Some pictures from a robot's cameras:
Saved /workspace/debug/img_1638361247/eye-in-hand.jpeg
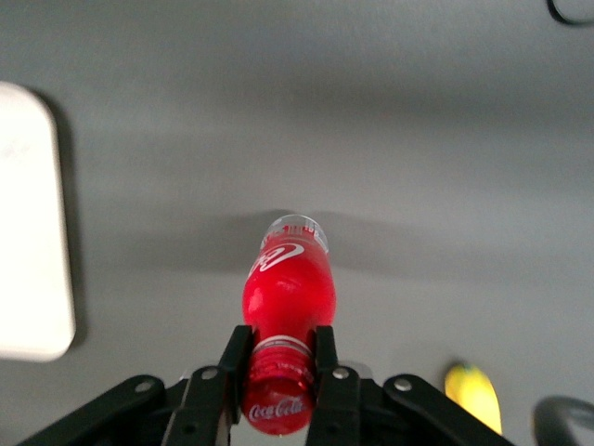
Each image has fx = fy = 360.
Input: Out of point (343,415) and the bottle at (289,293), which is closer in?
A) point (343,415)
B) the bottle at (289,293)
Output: A
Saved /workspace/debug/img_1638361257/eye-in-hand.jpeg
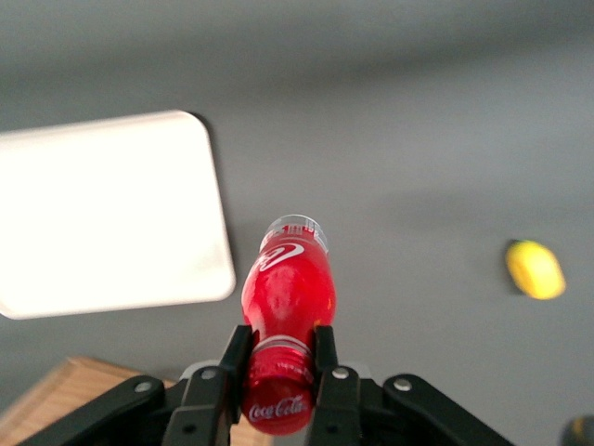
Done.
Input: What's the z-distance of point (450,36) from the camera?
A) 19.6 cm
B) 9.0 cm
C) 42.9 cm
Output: C
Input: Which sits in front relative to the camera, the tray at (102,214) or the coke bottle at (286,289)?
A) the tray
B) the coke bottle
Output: B
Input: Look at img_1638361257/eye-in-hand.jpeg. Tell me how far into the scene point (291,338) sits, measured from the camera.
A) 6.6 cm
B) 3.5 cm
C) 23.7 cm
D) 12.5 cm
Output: D
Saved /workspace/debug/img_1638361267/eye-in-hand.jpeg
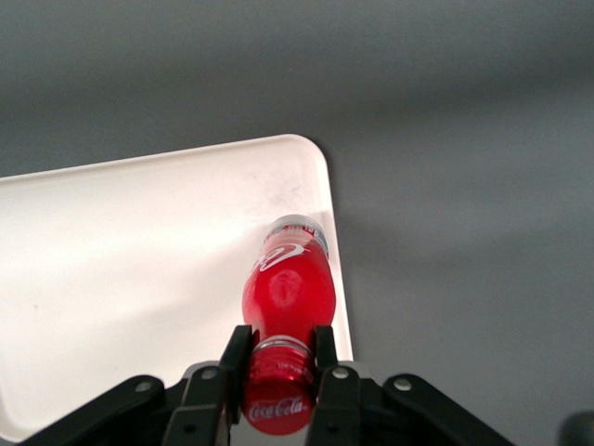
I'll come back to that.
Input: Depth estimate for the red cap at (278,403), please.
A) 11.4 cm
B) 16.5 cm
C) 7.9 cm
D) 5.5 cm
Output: A
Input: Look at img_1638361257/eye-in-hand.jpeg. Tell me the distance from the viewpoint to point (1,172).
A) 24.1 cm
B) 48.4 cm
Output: B
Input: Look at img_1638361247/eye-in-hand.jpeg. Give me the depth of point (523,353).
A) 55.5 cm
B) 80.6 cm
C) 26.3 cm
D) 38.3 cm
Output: D
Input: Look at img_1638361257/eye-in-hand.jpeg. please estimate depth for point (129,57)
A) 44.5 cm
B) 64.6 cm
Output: A
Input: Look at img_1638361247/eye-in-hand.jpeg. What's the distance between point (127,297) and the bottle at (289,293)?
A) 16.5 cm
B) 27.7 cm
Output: B
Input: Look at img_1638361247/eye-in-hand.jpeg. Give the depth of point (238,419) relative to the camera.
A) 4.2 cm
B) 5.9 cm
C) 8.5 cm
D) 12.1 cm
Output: D
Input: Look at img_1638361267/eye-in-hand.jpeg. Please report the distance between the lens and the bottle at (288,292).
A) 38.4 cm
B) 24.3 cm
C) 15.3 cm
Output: C
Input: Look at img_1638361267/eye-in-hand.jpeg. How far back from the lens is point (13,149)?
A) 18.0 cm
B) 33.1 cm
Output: B
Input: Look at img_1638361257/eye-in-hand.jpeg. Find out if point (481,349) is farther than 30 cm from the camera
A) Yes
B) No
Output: A
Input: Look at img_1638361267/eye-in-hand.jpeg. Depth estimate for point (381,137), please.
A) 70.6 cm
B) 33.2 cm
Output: B
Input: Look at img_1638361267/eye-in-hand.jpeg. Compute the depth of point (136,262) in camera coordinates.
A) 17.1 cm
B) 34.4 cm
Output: B
